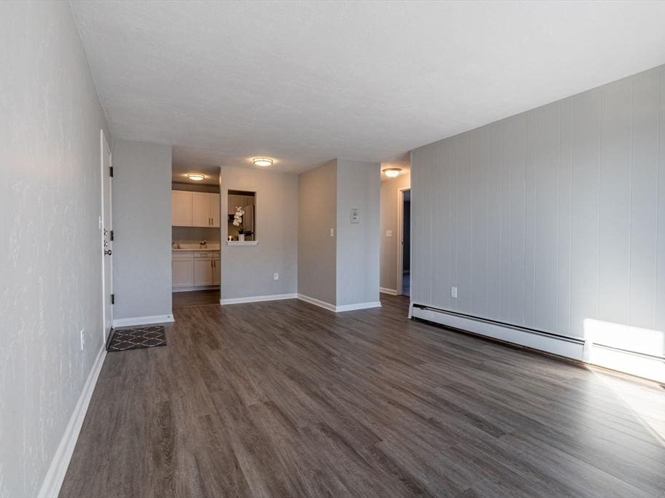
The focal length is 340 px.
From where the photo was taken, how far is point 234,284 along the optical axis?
6185 mm

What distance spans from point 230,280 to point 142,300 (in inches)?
67.1

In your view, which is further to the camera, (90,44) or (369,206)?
(369,206)

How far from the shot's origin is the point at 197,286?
7.83m

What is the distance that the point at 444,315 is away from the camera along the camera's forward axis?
4529mm

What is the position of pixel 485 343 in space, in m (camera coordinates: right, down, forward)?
(1.73, 1.07, 3.89)

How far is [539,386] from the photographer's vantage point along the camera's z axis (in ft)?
8.86

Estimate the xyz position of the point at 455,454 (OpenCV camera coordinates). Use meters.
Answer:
(0.65, 1.08, 1.81)

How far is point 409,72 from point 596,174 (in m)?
1.94

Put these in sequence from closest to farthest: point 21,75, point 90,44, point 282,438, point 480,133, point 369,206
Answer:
point 21,75 → point 282,438 → point 90,44 → point 480,133 → point 369,206

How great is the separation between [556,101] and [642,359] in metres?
2.43

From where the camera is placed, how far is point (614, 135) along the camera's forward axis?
2.98m

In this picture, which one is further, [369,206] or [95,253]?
[369,206]

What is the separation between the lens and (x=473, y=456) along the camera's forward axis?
1.80m

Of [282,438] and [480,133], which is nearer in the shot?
[282,438]

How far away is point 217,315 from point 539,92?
4850 millimetres

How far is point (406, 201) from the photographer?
9.24 m

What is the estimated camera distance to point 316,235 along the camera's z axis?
619 centimetres

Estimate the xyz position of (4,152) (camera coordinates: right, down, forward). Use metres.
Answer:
(-0.99, -0.29, 1.04)

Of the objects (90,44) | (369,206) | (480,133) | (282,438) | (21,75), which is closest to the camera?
(21,75)

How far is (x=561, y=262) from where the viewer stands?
334 centimetres

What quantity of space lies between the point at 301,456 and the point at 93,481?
96cm

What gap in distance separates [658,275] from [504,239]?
1341mm
